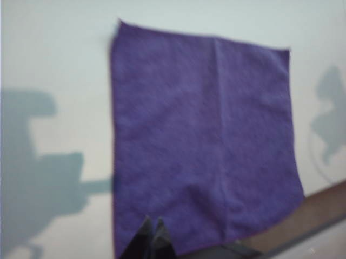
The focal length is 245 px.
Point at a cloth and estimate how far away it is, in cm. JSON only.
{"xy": [205, 135], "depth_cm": 34.1}
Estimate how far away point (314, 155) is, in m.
0.433
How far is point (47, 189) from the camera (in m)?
0.258
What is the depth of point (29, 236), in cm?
24.8
